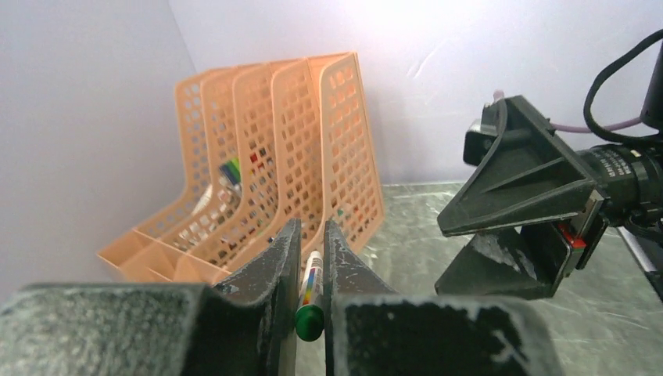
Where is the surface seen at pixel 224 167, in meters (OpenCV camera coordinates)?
(-0.181, -0.039, 0.577)

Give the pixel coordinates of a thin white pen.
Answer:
[313, 283]

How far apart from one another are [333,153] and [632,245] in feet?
1.277

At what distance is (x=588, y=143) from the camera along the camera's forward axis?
1.893ft

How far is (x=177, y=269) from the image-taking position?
1.483ft

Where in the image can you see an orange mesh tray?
[274,149]

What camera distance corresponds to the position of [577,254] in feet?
0.682

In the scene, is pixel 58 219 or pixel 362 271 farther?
pixel 58 219

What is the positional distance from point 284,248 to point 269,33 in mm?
610

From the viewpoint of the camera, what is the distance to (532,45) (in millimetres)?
517

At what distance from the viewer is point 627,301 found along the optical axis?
0.356m

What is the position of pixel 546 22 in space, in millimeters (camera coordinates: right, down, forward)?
(321, -249, 497)

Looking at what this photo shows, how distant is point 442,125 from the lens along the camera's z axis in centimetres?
62.7

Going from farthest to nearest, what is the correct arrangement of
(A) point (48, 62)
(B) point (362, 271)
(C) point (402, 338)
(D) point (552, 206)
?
(A) point (48, 62) → (D) point (552, 206) → (B) point (362, 271) → (C) point (402, 338)

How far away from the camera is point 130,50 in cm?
58.6

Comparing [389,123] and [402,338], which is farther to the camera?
[389,123]

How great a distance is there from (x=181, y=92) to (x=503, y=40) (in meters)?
0.538

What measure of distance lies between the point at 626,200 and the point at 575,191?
0.071m

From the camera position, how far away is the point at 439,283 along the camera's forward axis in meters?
0.241
